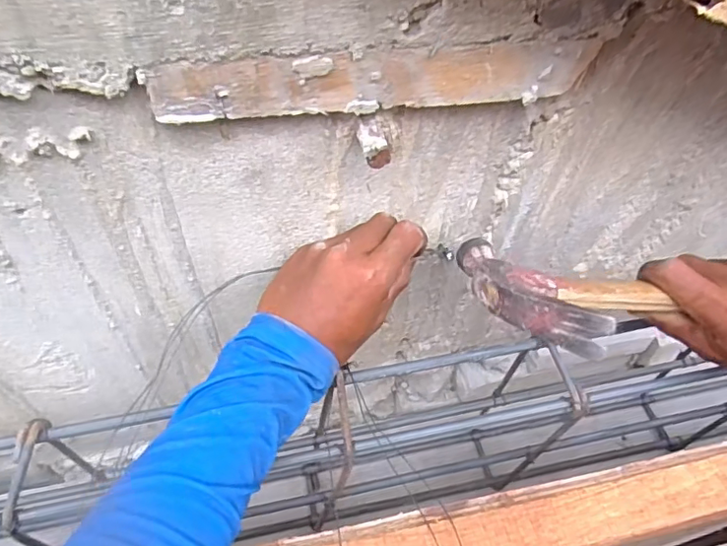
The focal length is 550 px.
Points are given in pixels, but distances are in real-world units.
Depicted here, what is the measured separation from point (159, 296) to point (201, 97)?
172 mm

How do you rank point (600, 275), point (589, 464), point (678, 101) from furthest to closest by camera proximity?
point (589, 464), point (600, 275), point (678, 101)

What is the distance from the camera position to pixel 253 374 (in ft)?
1.08

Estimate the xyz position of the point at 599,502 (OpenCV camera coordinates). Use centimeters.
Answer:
(14.2, 13.8, 33.1)

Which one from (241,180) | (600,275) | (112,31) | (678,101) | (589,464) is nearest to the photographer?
(112,31)

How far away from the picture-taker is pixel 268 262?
39.5cm

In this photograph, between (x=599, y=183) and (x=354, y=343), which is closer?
(x=354, y=343)

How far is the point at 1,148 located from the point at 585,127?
344 millimetres

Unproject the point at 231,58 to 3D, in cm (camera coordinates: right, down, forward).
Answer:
(-6.2, -10.0, 25.7)

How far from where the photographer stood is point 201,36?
245 mm

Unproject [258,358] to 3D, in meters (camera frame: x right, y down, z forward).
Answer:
(-0.064, 0.052, 0.335)

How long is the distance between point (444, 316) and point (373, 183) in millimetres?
217

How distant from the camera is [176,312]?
0.41 metres

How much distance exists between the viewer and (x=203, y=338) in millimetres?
448

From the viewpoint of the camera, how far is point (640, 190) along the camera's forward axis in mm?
437

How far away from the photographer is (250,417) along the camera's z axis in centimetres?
30.9

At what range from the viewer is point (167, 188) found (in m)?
0.32

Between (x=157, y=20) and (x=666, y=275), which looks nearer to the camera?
(x=157, y=20)

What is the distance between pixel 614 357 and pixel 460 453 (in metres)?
0.23

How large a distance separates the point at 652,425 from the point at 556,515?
1.259ft

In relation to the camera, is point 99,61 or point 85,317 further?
point 85,317

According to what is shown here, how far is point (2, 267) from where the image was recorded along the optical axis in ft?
1.07
